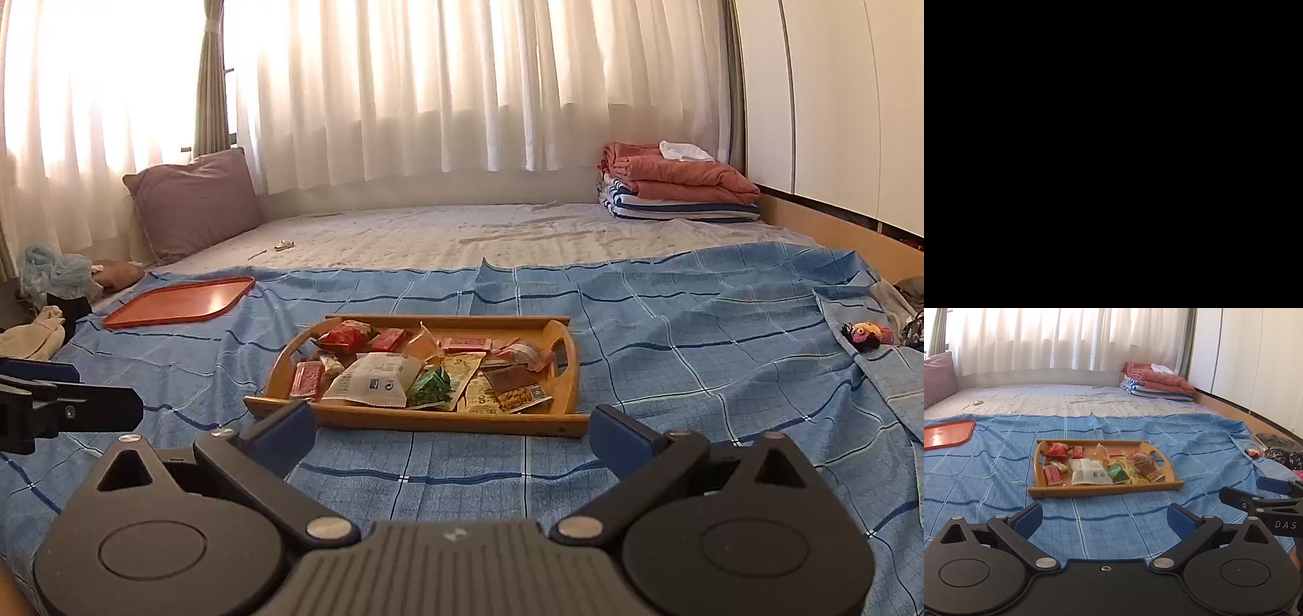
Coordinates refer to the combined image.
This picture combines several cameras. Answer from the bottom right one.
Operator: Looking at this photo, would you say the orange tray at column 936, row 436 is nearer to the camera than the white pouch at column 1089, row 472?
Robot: no
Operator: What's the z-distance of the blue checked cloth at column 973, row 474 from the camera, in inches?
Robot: Estimated at 16.5in.
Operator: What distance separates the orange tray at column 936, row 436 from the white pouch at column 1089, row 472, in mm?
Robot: Close to 671mm.
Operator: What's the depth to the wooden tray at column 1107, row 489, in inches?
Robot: Roughly 17.3in from the viewpoint.
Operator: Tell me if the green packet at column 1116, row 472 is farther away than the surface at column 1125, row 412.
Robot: no
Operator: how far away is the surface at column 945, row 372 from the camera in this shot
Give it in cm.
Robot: It's roughly 103.1cm from the lens.
